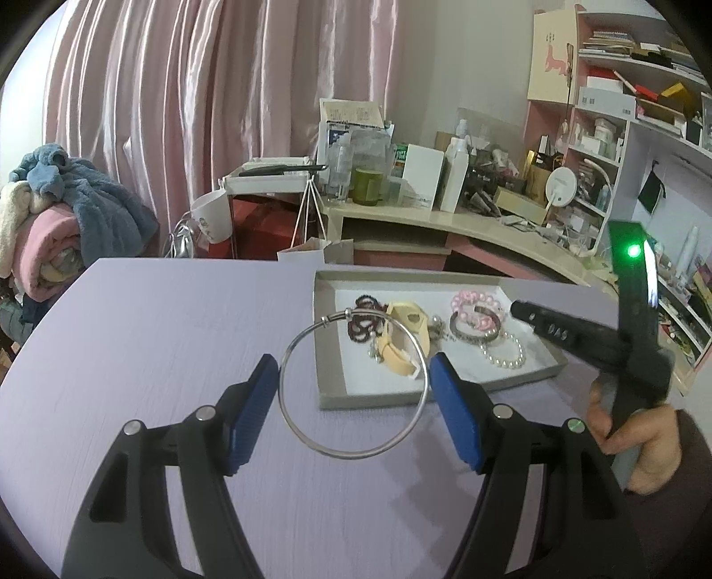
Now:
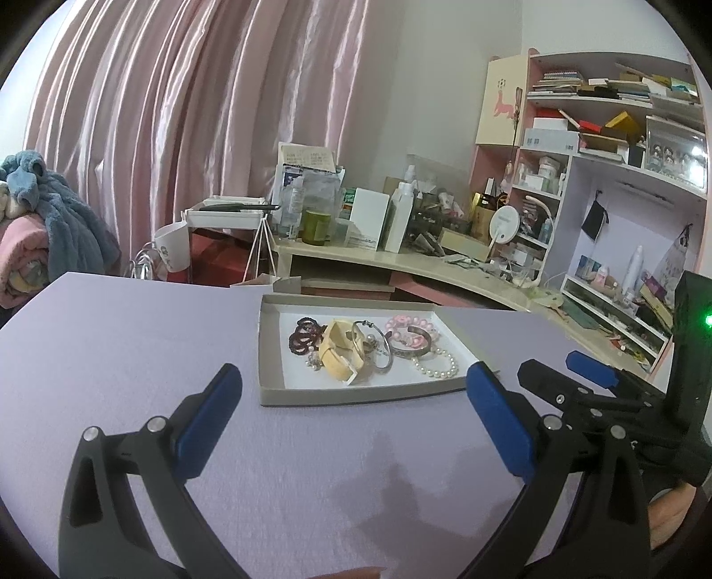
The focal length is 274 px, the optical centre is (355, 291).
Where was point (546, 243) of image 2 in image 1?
[604, 211]
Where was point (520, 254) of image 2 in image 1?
[576, 220]
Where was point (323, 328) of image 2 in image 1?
[384, 307]
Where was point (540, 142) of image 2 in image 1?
[595, 102]
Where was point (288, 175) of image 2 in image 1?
[333, 132]
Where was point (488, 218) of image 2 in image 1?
[544, 178]
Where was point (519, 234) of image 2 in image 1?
[576, 198]
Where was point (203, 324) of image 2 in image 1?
[250, 307]
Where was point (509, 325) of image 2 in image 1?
[570, 302]
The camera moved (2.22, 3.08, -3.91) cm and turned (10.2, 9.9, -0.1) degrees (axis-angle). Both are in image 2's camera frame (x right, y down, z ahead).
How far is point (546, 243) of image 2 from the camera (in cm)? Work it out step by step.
Match in image 1: (604, 211)
Lens distortion: too large to triangulate
Estimated depth: about 86.0 cm
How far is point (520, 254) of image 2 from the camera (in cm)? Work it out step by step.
Match in image 1: (576, 220)
Lens distortion: too large to triangulate
Estimated depth: about 102.1 cm
